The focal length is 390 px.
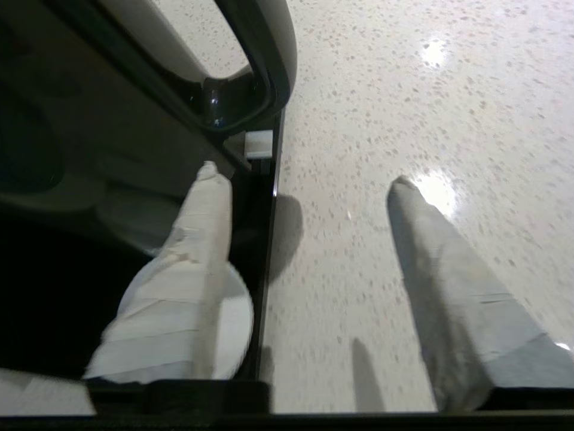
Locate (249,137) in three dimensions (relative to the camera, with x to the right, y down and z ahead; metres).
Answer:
(-0.025, -0.051, 0.252)

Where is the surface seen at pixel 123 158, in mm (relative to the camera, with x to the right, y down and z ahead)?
(-79, -27, 183)

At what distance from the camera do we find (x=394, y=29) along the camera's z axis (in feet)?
1.008

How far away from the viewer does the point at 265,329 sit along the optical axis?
0.873 feet

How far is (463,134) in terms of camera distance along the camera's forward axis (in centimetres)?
27.0

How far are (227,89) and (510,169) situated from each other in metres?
0.192

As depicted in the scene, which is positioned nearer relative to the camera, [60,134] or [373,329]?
[60,134]

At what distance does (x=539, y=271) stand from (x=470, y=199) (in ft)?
0.193

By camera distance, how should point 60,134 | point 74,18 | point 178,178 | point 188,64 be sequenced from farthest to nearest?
point 178,178 → point 188,64 → point 60,134 → point 74,18

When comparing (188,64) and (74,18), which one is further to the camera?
(188,64)

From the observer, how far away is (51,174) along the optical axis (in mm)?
167

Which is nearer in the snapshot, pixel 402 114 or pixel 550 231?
pixel 550 231

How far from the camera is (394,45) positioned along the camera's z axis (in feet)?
0.994

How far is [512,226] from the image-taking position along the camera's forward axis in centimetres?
24.7

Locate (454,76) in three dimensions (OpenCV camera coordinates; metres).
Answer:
(0.123, -0.102, 0.284)

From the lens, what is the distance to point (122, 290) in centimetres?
28.8

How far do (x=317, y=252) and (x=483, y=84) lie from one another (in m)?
0.169

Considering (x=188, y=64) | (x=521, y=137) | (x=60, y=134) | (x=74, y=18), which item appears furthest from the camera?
(x=521, y=137)

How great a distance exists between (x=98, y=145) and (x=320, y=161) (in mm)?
164

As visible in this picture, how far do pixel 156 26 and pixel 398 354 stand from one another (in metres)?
0.223

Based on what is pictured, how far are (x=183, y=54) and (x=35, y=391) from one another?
285 mm

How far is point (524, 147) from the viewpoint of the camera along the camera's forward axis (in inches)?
10.15

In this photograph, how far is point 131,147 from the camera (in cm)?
18.1
